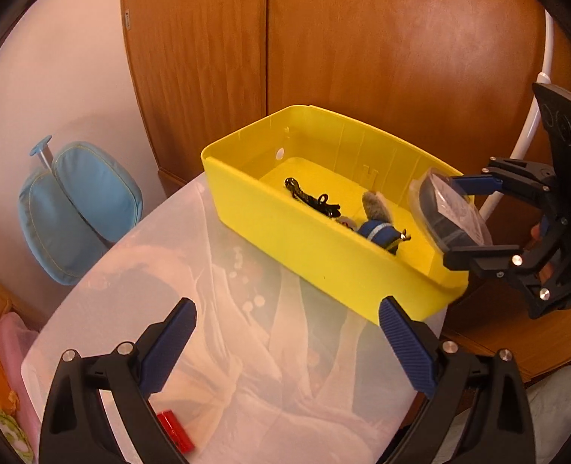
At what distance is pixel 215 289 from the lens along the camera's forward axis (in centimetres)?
28.0

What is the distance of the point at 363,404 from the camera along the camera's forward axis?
0.189 metres

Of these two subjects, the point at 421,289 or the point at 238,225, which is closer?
the point at 421,289

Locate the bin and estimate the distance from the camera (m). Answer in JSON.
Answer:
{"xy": [308, 238], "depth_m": 0.225}

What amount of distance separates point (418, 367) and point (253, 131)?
0.348 metres

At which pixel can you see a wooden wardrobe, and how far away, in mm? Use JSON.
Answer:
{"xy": [364, 66], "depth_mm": 322}

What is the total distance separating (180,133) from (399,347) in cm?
91.2

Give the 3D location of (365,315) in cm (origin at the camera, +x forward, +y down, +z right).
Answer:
(25.2, 10.0, 9.6)

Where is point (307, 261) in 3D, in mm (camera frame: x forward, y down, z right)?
(255, 33, 25)

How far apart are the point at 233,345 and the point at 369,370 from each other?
0.160 m

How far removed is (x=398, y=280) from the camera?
0.176 metres

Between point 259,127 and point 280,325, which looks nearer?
point 280,325

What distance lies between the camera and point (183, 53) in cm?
46.8

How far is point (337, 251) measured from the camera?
208mm

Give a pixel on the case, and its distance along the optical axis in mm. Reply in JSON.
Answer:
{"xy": [448, 212], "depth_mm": 113}

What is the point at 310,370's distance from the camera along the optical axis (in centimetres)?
21.9

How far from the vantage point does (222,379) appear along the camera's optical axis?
209 mm

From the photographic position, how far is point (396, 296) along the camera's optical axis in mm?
192

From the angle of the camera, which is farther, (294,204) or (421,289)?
(294,204)

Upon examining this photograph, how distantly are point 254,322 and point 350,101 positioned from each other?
0.423 m
